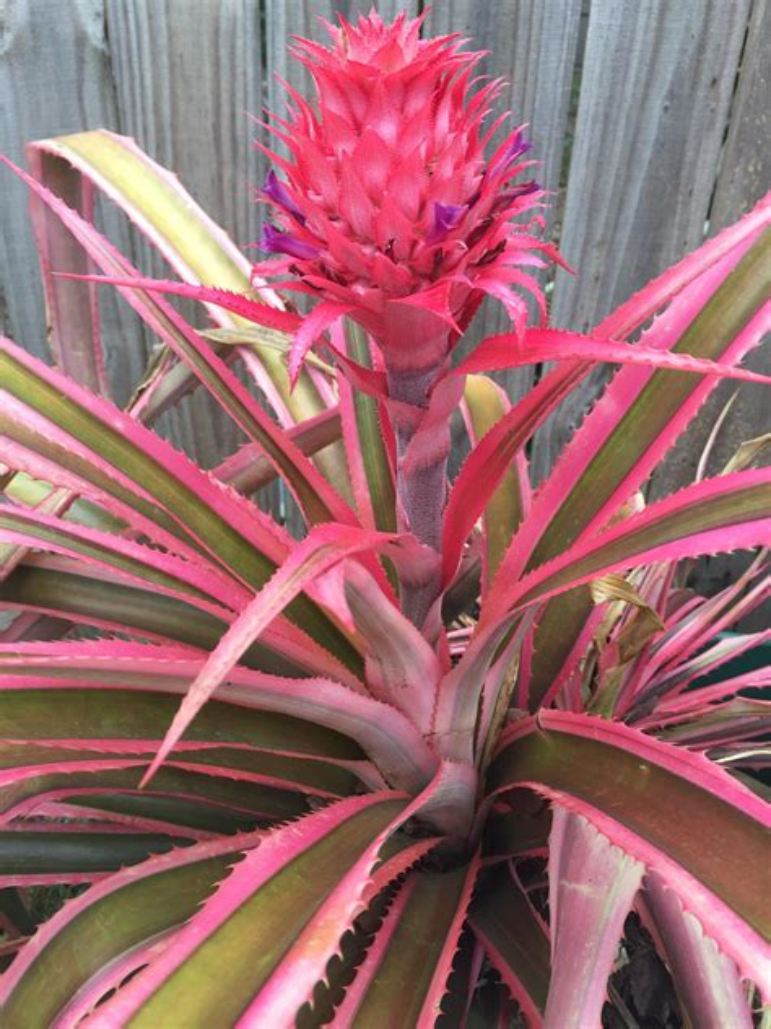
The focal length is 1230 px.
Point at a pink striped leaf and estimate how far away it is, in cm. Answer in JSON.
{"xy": [269, 923], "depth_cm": 43.3}
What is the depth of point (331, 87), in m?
0.41
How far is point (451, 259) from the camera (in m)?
0.41
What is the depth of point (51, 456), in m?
0.55
